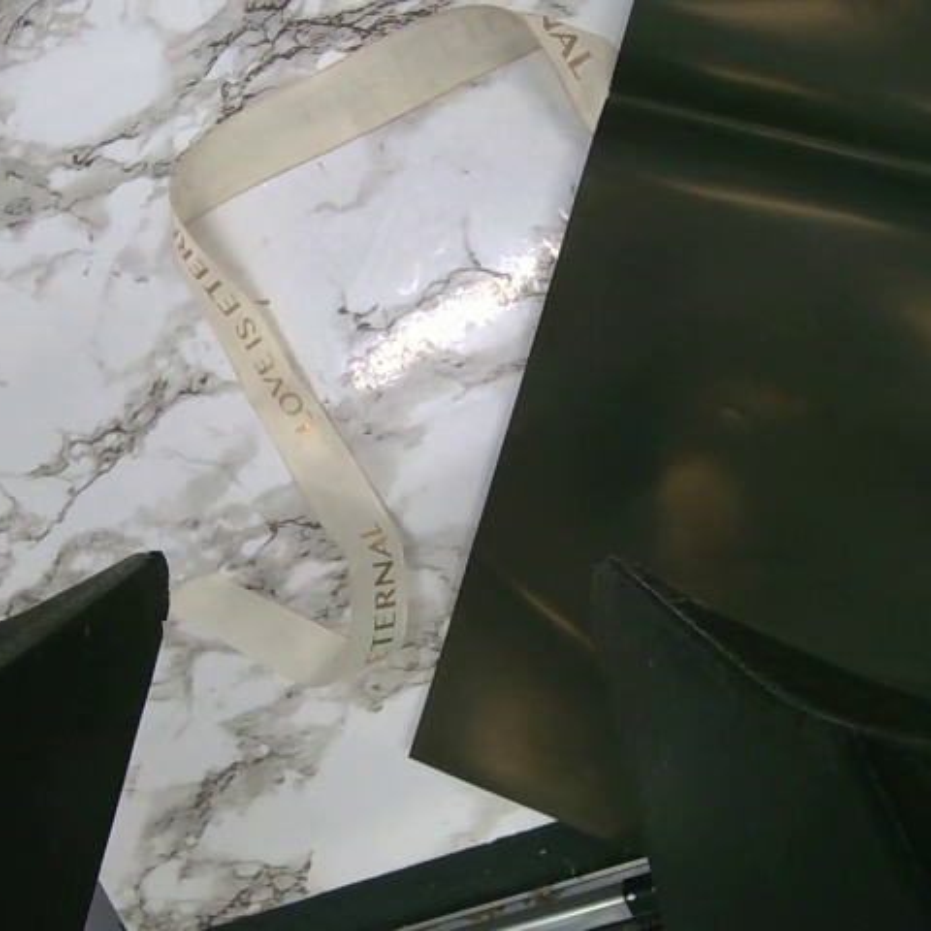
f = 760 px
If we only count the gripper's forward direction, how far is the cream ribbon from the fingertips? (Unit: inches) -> 7.9 inches.
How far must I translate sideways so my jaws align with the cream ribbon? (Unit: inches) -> 0.5 inches to the right.
